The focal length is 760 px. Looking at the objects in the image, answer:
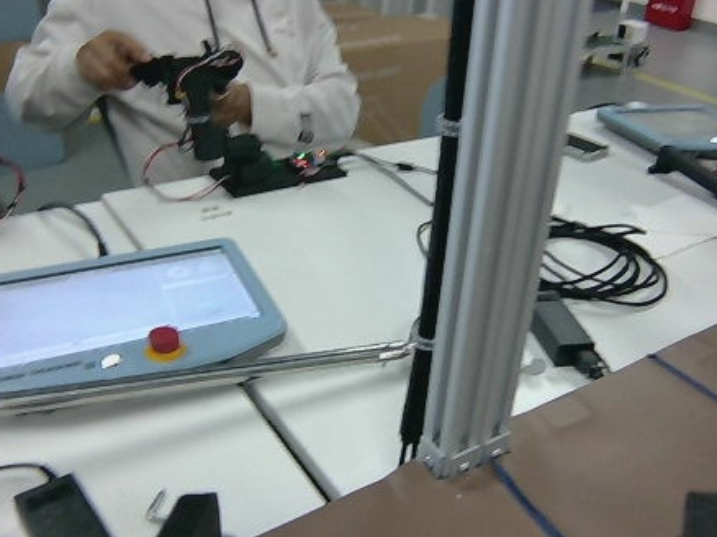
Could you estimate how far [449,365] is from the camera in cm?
51.1

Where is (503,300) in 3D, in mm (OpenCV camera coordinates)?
(93, 21, 485)

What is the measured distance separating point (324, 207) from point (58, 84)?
53.2 cm

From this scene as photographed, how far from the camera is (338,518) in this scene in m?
0.522

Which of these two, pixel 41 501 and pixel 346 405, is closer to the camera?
pixel 41 501

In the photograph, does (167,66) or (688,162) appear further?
(688,162)

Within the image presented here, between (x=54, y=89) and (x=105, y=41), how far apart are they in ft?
0.447

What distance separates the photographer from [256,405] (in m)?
0.733

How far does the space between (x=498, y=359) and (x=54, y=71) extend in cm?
104.2

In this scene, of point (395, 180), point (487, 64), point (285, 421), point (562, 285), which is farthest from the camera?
point (395, 180)

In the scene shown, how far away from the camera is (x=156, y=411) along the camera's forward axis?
706mm

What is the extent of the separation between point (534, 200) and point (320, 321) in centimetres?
42.9

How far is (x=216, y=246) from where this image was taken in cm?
90.6

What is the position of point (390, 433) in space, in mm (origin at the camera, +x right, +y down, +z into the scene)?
(30, 151, 704)

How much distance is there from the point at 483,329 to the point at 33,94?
109.9cm

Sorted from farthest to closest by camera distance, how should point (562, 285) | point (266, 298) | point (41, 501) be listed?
point (562, 285)
point (266, 298)
point (41, 501)

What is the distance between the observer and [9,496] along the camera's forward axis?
0.609 metres

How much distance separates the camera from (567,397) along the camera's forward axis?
2.116ft

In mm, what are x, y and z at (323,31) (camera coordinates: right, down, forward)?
(-72, -485, 1543)

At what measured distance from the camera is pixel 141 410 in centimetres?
70.7

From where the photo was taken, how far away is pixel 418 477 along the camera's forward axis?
1.815ft

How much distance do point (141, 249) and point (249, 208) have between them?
0.176 meters

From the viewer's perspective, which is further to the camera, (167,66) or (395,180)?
(395,180)
